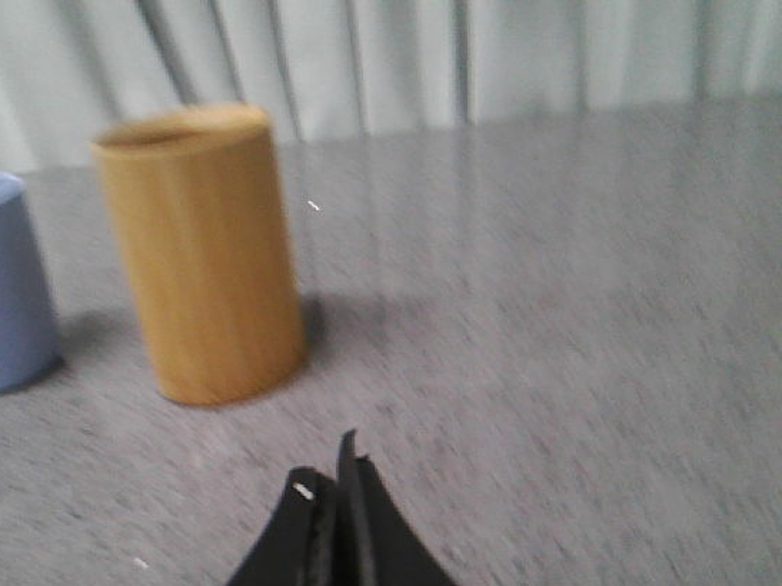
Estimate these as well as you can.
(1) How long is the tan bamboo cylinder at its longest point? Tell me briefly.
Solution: Approximately 5.7 inches.
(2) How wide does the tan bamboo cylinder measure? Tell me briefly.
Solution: Around 2.9 inches across.
